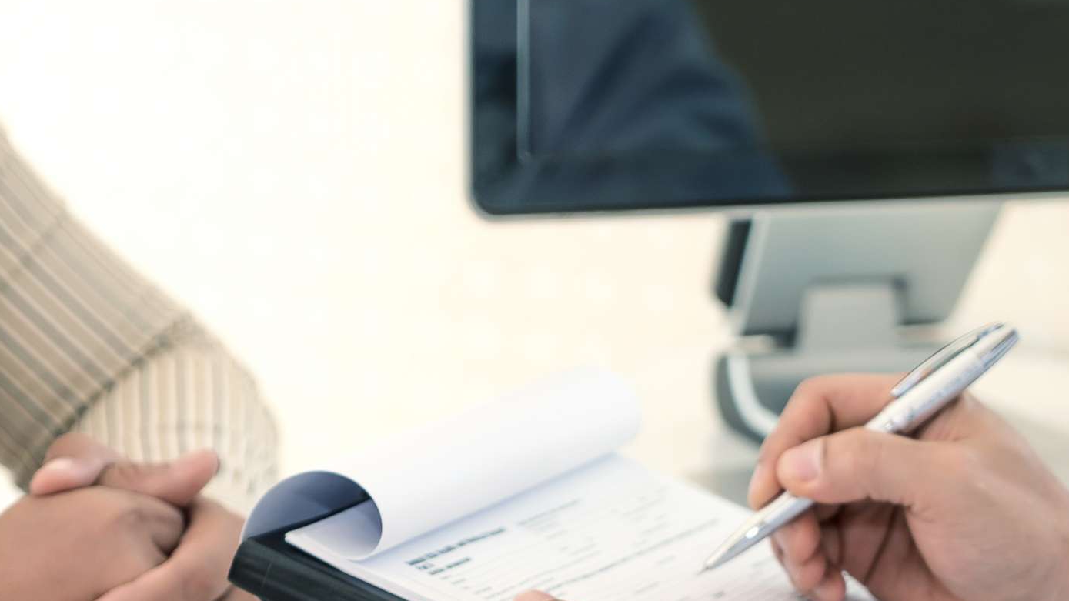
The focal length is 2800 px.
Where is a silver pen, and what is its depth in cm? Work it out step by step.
Position in the image: (890, 419)
Opposite edges: (703, 571), (1014, 328)
Size in the image = √((1014 - 703)² + (571 - 328)²) = 395 px
Physical size ≈ 13.4 cm
Depth = focal length · physical size / size in the image = 2800 · 13.4 / 395 = 95.0 cm
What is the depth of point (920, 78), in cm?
117.0
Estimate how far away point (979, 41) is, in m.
1.170
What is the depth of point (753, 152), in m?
1.159
